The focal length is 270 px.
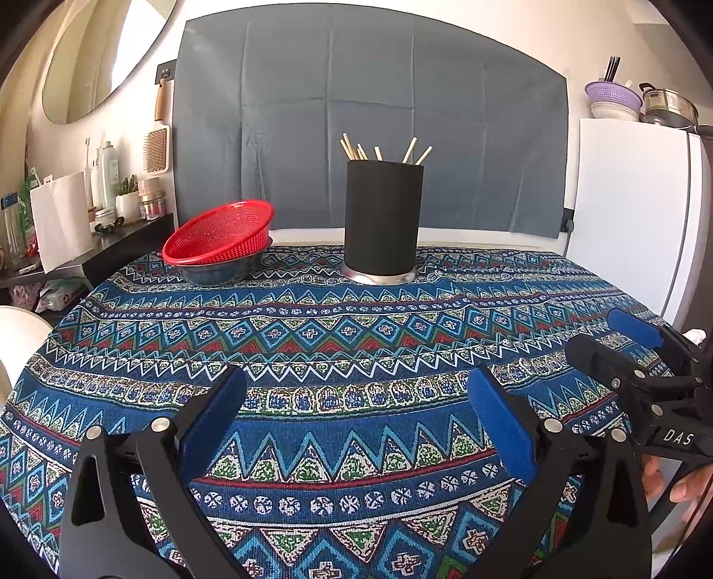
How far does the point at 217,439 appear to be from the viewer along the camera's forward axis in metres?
0.075

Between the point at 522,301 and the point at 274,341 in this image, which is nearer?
the point at 274,341

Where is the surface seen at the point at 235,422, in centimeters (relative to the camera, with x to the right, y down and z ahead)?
(-8.0, 8.9, 15.7)

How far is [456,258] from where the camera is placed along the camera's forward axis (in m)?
0.502

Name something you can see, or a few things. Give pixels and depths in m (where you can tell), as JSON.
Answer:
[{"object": "red mesh basket", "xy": [219, 232]}, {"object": "dark bowl", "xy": [223, 270], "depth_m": 0.323}, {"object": "black cylindrical holder", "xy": [383, 218], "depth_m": 0.345}, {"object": "white fridge", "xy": [633, 214]}]

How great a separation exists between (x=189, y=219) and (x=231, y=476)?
0.628 metres

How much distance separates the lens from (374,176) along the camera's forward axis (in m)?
0.322

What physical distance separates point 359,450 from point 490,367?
138 mm

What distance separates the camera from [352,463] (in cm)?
13.9

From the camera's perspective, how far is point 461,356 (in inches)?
9.23

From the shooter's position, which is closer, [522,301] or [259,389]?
[259,389]

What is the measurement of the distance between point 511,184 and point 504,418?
788mm

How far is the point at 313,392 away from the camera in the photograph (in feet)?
0.621

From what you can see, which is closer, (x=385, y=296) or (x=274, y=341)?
(x=274, y=341)

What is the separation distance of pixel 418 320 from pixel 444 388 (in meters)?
0.103

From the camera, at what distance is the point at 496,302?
0.335 metres

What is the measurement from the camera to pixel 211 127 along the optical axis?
487 millimetres

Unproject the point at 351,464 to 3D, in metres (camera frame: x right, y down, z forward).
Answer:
(-0.002, 0.102, 0.138)
